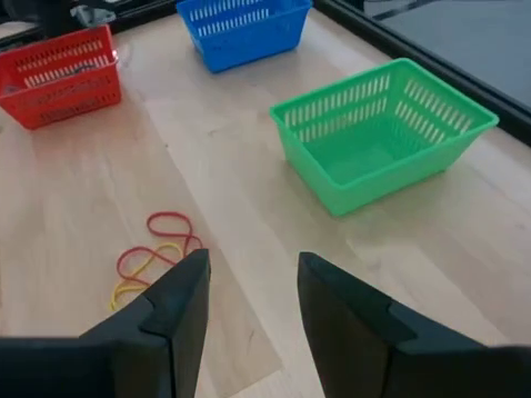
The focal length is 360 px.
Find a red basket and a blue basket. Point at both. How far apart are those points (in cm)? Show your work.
Red basket: at (54, 82), depth ~ 40.3 cm
Blue basket: at (244, 31), depth ~ 43.3 cm
Gap in the image plane ~ 22.7 cm
Depth gap = 43.3 - 40.3 = 3.0 cm
Distance = sqrt(gap in the image plane**2 + depth gap**2) = sqrt(22.7**2 + 3.0**2) = 22.9 cm
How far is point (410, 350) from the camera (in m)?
0.055
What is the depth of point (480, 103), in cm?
36.3
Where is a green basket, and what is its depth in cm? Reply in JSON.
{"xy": [380, 129], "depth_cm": 37.0}
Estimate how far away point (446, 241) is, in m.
0.284
